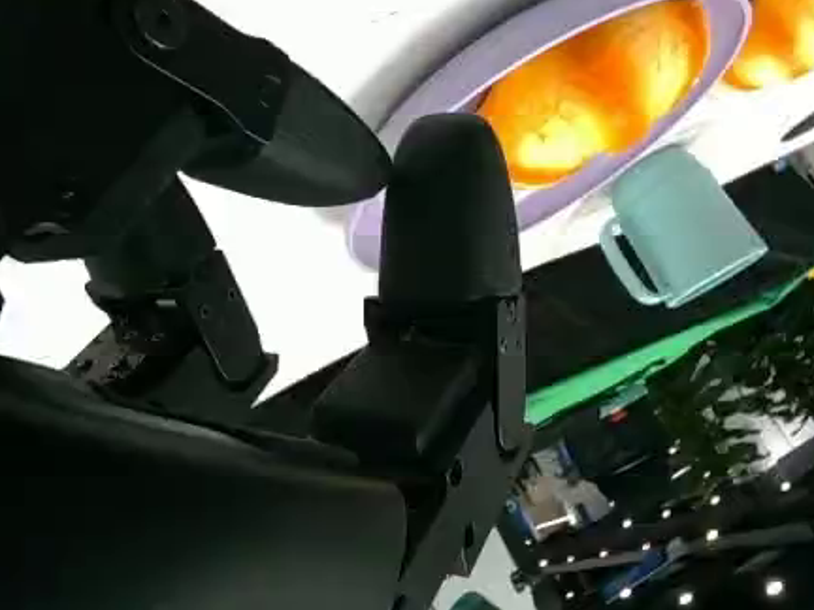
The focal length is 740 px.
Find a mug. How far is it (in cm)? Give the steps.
Position in the image: (671, 230)
Opposite edges: (615, 272), (723, 190)
Apparent span = √((723 - 615)² + (272 - 190)²) = 136 px
Actual span ≈ 9.2 cm
Depth = focal length · actual span / apparent span = 740 · 9.2 / 136 = 50.1 cm
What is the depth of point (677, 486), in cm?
378.5
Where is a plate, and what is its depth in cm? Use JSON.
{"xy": [438, 87], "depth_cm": 25.0}
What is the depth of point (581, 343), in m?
0.97
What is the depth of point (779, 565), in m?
3.48
